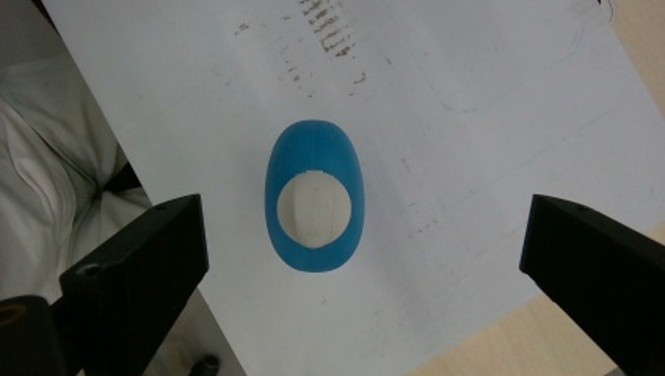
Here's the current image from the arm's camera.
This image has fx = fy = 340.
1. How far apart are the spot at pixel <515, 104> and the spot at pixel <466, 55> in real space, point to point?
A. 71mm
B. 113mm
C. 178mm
A.
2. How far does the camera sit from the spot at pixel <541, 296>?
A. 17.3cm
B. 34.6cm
B.
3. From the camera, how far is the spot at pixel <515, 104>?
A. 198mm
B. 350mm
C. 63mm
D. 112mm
B.
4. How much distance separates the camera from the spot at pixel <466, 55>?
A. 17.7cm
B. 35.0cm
B.
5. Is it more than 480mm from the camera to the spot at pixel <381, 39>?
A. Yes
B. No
B.
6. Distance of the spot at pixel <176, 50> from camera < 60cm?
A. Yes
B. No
A.
